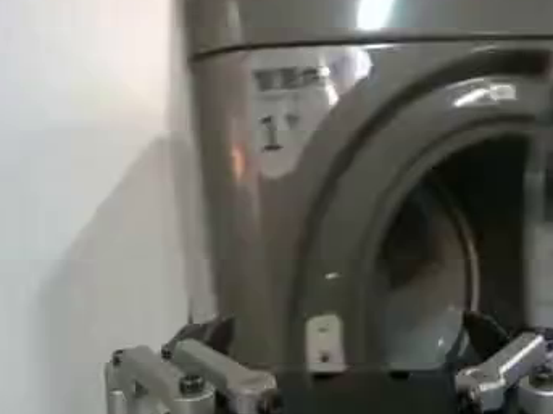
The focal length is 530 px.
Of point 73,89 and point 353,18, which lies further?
point 73,89

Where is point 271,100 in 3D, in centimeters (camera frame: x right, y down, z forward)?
(-0.3, -10.1, 51.0)

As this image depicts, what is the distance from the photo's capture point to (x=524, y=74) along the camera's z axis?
56.3 cm

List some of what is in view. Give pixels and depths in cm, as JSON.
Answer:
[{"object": "dryer", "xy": [299, 29], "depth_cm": 51.7}]

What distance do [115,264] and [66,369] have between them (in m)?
0.248

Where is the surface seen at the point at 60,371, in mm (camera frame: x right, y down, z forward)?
(-472, 362, 1226)

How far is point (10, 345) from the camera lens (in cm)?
121.0

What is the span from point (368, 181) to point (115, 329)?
92.7 centimetres

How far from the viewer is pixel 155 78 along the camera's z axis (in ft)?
4.432

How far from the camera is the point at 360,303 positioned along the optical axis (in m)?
0.510

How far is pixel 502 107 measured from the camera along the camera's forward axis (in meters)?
0.559

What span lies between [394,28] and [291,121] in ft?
0.484

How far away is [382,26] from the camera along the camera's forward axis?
0.530 m

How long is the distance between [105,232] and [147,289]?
0.164 meters

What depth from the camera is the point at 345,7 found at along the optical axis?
20.74 inches

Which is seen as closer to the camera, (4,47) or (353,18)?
(353,18)

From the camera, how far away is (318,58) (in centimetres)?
51.7
